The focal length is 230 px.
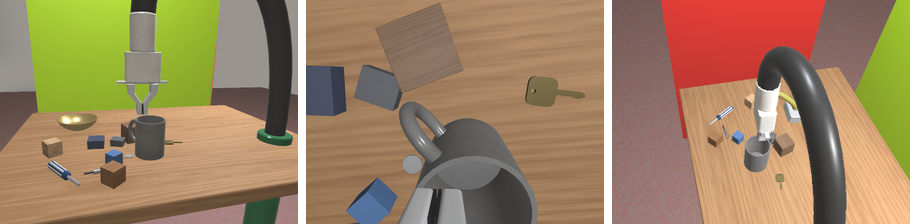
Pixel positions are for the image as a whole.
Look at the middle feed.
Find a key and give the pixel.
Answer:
[546,92]

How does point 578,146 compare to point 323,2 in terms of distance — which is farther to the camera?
point 578,146

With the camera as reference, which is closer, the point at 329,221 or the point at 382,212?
the point at 382,212

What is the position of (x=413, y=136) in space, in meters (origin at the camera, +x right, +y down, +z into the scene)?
(-0.023, 0.014, 0.128)

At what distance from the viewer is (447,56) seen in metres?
0.149

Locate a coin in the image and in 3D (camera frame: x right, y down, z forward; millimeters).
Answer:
(411, 164), at (-40, 48, 210)

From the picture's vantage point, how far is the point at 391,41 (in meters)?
0.148

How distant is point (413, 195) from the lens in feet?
0.340

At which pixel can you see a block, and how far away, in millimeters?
[419,48], 148 millimeters

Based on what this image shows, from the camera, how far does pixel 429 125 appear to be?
0.179m

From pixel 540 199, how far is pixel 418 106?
0.490 ft

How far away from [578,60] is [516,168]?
4.85 inches

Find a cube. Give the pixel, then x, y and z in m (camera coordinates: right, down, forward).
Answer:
[372, 203], at (-0.069, 0.077, 0.191)

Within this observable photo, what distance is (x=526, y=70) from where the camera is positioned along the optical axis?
0.194 meters

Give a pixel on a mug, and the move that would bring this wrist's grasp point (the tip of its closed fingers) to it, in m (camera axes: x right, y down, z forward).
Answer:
(474, 179), offset (0.026, 0.015, 0.098)

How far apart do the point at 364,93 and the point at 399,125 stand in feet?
0.138

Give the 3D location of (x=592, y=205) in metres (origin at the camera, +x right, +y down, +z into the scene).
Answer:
(0.131, 0.089, 0.218)

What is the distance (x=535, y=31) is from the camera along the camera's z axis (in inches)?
7.38

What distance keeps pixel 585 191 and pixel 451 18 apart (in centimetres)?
19.9

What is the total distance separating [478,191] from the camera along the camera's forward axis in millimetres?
206

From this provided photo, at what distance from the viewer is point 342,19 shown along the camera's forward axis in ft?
0.617
